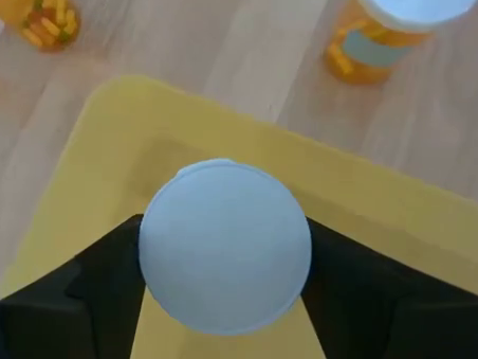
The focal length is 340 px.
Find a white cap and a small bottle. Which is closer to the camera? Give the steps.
White cap: pixel (224, 235), depth ≈ 8.9 cm
Small bottle: pixel (399, 7), depth ≈ 12.7 cm
Compare the depths: 8.9 < 12.7
Answer: white cap
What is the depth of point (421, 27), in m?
0.127
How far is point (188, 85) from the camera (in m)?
0.202
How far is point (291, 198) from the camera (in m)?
0.089
